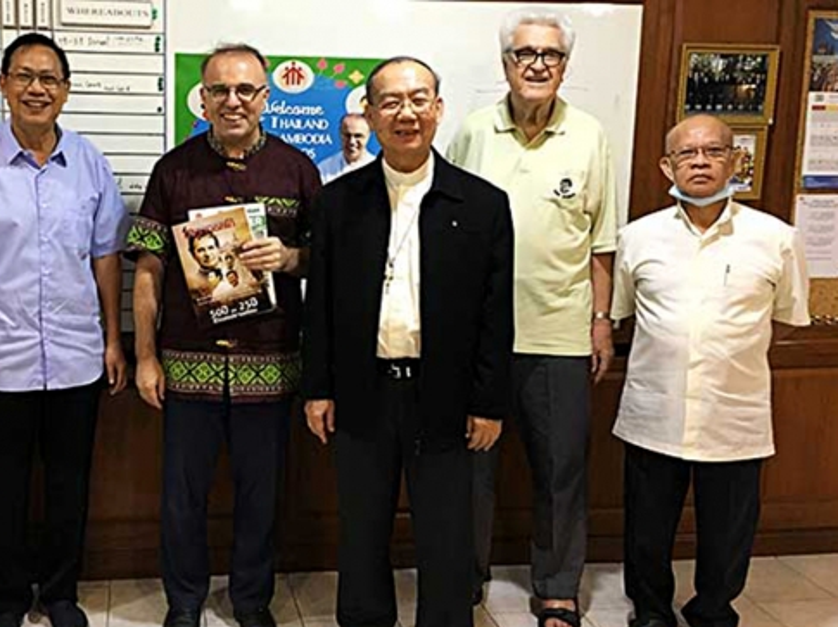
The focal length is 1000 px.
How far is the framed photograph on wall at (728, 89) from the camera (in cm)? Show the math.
Edges: (678, 86), (777, 86)
True size ≈ 31.7 cm
Apparent size = 777 - 678 = 99 px
Distance from the camera = focal length · true size / apparent size = 1000 · 31.7 / 99 = 320.2 cm
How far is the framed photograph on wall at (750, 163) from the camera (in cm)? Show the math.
Edges: (750, 126), (749, 200)
True size ≈ 24.1 cm
Apparent size = √((750 - 749)² + (200 - 126)²) = 74 px
Distance from the camera = focal length · true size / apparent size = 1000 · 24.1 / 74 = 325.7 cm
